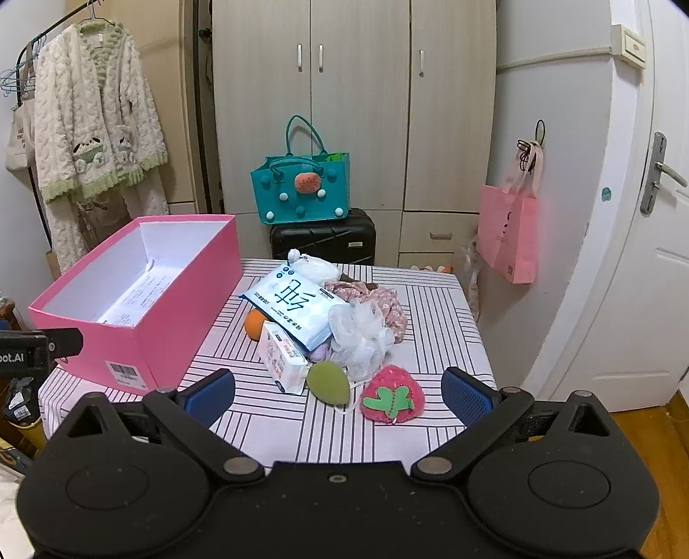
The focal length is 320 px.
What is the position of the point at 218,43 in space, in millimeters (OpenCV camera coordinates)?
(-438, -851, 882)

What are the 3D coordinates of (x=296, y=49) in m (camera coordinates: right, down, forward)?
(-0.159, -0.806, 0.932)

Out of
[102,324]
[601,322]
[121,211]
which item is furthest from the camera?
[121,211]

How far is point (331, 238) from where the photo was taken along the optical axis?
3.518 ft

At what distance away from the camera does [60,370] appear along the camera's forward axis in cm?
32.3

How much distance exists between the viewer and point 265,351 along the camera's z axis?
14.63 inches

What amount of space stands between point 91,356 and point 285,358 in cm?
23.1

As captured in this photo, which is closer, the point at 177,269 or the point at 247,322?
the point at 247,322

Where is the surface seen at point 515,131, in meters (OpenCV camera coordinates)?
(0.612, -0.540, 0.976)

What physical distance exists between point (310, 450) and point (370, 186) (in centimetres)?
108.3

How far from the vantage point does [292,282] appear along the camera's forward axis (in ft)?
1.365

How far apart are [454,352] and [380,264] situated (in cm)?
101.5

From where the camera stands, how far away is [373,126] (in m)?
1.100

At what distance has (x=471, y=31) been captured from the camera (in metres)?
0.898

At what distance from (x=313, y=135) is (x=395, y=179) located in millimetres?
350

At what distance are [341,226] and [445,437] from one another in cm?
86.4

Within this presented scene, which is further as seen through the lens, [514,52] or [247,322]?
[514,52]

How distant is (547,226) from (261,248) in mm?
1056

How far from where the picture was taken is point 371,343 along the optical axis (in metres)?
0.355

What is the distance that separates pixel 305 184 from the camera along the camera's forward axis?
0.979m

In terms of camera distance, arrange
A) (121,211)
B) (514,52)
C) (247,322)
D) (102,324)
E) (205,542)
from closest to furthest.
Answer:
1. (205,542)
2. (102,324)
3. (247,322)
4. (514,52)
5. (121,211)

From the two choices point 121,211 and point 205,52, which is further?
point 121,211

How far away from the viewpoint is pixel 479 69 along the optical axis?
0.981 metres
